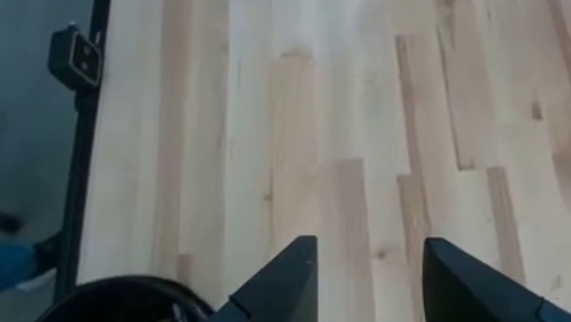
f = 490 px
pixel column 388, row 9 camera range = 20.7 inches.
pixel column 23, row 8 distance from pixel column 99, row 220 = 61.8 inches.
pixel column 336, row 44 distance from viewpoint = 20.5 inches.
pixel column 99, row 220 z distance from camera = 19.4 inches.
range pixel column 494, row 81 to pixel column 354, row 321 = 10.6 inches.
